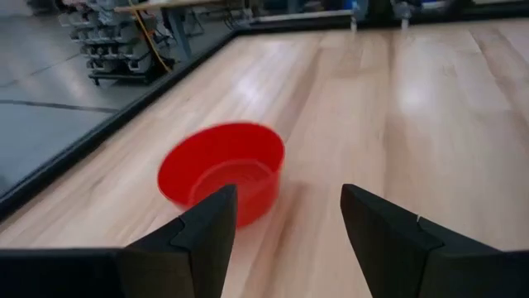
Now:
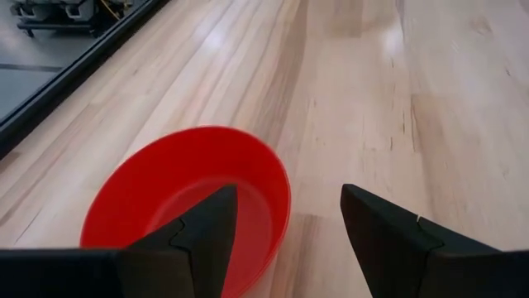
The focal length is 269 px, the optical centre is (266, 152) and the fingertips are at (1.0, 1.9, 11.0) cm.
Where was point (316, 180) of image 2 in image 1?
[309, 162]
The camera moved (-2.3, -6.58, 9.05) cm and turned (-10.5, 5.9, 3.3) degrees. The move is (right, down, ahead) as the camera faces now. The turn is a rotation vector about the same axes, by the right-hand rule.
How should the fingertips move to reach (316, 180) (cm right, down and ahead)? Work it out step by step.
Match in image 1: (309, 162)
Lens distortion: small
With the camera's turn undone = (309, 162) rotated by (10.5, -5.9, -3.3) degrees = (280, 111)
Disparity in y = 111 - 180 = -69 px
Pixels from centre = 111 - 152 = -41 px
Depth = (focal length * move down - pixels from centre * move ahead) / disparity = (269 * (-6.58) - (-41) * 9.05) / (-69) = (-1770.02 - (-371.05)) / (-69) = -1398.97 / (-69) = 20.3 cm
Right of the camera = (x - centre x) * depth / focal length = (316 - 266) * 20.3 / 269 = 3.8 cm
Down from the camera = (y - centre y) * depth / focal length = (180 - 152) * 20.3 / 269 = 2.1 cm
From the fingertips = (right, down, depth) - fingertips = (3.8, 2.1, 20.3) - (1.0, 1.9, 11.0) = (2.8, 0.2, 9.3) cm
Would closing now pinch that exact spot? no
